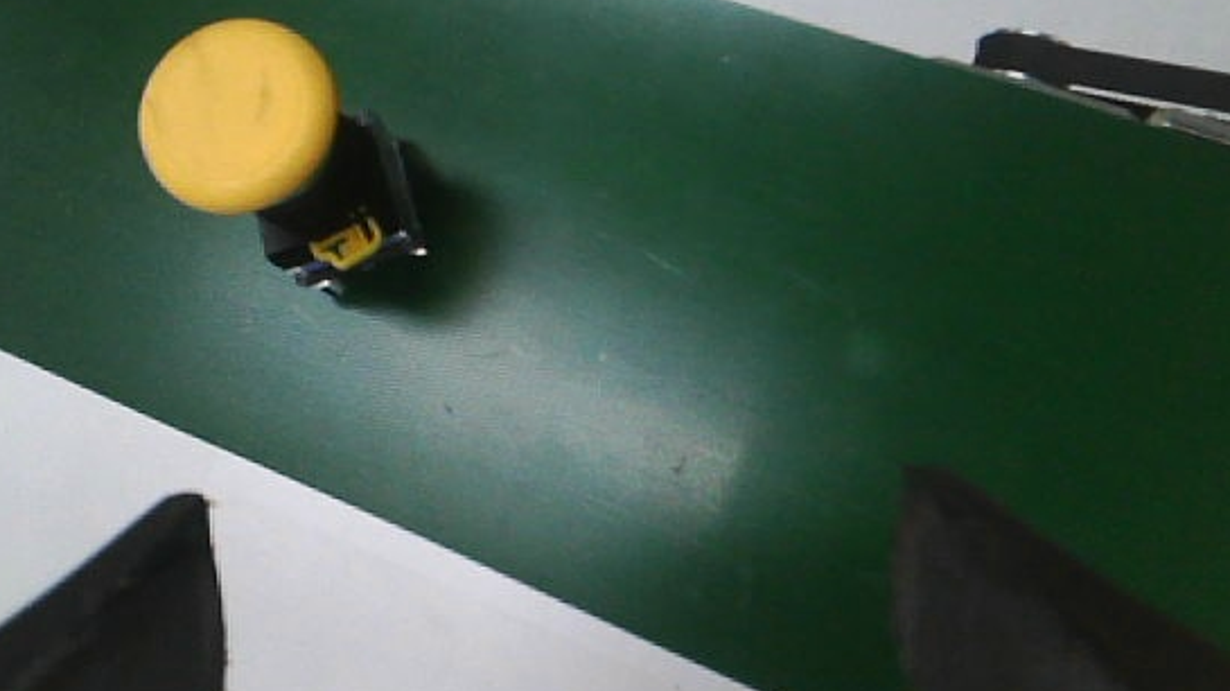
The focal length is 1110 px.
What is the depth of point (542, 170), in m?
0.27
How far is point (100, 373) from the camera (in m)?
0.28
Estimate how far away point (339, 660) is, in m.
0.32
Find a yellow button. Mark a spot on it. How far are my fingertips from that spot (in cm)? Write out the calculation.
Where the fingertips would meet: at (574, 568), depth ≈ 11.7 cm
Yellow button: at (240, 102), depth ≈ 19.4 cm
Ahead = object depth - fingertip depth = 19.4 - 11.7 = 7.7 cm
Right of the fingertips ≈ -5.6 cm
Down from the fingertips ≈ -6.0 cm
Distance = √(ahead² + right² + down²) = √(7.7² + (-5.6)² + (-6.0)²) = 11.3 cm
